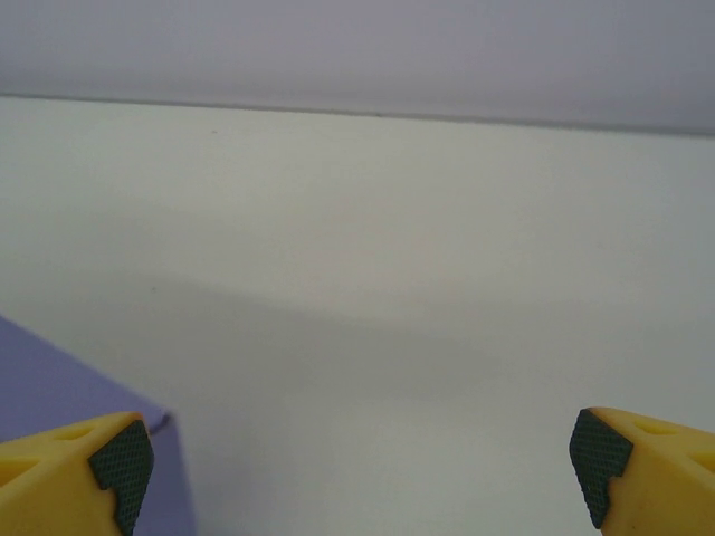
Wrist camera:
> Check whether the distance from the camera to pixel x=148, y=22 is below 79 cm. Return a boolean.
True
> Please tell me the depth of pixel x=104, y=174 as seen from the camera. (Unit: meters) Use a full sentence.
In this image, the depth of pixel x=104, y=174 is roughly 0.516 m.
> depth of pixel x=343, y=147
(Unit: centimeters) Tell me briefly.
Measured from the camera, pixel x=343, y=147 is 51.0 cm away.
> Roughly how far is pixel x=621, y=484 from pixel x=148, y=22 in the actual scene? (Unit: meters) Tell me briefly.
Pixel x=621, y=484 and pixel x=148, y=22 are 0.635 m apart.
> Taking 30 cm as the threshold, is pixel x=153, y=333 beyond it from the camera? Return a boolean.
True
